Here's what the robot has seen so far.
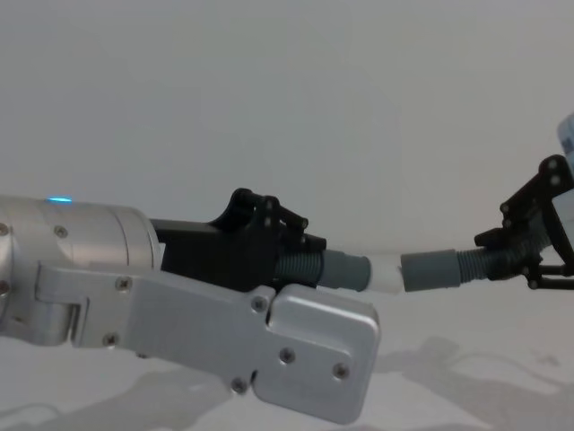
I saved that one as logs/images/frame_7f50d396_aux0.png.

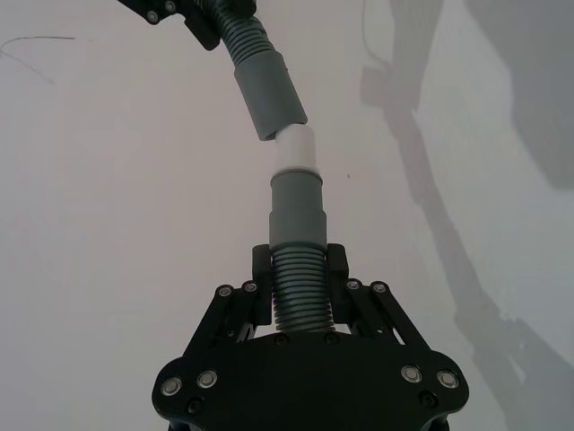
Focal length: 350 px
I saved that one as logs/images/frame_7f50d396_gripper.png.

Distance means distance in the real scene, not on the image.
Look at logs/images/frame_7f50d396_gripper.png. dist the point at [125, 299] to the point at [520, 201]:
38.7 centimeters
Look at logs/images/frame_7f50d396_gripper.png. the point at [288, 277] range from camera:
14.6 centimeters
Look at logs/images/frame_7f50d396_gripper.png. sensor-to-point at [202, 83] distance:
33.3 centimeters
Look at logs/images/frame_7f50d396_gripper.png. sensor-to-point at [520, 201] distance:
16.0 centimeters
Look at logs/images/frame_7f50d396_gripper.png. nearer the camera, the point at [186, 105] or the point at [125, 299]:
the point at [186, 105]
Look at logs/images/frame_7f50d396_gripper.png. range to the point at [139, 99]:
35.2 centimeters
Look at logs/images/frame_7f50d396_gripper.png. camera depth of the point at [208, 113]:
33.8 centimeters
